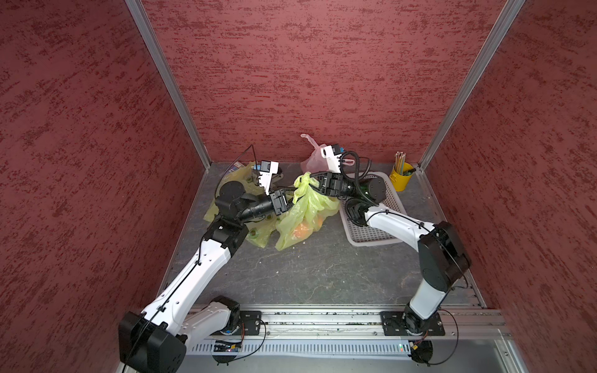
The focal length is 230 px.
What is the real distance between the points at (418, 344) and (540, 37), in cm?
99.9
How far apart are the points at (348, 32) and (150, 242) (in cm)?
101.7
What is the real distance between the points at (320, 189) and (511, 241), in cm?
67.1
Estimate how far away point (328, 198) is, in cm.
63.5
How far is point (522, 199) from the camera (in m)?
0.700
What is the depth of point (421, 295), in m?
0.597
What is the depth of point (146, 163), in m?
0.793
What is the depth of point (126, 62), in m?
0.699
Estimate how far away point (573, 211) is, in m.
0.570
